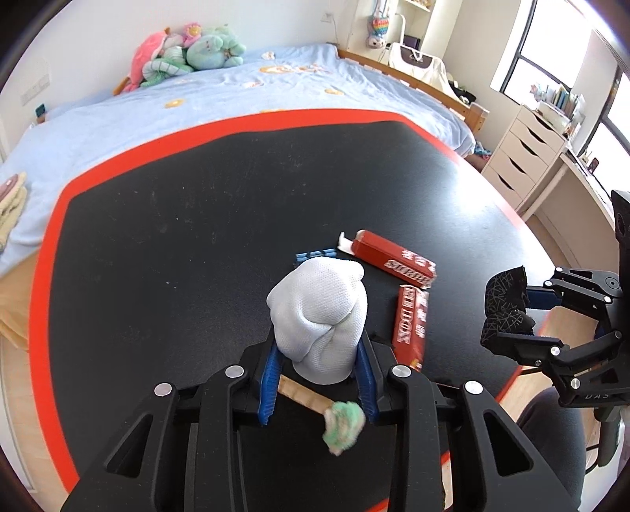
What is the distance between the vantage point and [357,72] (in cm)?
90.5

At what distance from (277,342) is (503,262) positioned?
0.307 m

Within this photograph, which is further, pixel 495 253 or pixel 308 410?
pixel 495 253

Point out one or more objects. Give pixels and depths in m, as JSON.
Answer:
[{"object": "tan wooden strip", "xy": [301, 394], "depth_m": 0.146}, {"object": "small fuzzy green-and-white ball", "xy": [342, 423], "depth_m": 0.127}, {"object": "blue bed", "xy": [236, 94], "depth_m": 0.567}]

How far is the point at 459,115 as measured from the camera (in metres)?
0.709

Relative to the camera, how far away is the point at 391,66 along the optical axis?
39.33 inches

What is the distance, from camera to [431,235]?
25.2 centimetres

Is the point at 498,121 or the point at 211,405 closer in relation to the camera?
the point at 211,405

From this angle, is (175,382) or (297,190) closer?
(175,382)

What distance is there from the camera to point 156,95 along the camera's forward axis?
1.896ft

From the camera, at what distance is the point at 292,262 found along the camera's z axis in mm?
205

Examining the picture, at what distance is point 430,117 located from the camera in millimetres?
661

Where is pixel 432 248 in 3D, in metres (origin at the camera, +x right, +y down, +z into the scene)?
(0.123, -0.020, 0.241)

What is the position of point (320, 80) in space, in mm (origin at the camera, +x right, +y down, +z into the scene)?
(8, -732, 750)

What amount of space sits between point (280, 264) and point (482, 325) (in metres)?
0.205

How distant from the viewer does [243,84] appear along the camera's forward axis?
2.096 ft

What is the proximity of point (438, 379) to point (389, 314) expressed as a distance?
0.233 feet

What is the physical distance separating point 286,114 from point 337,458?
47.5 centimetres
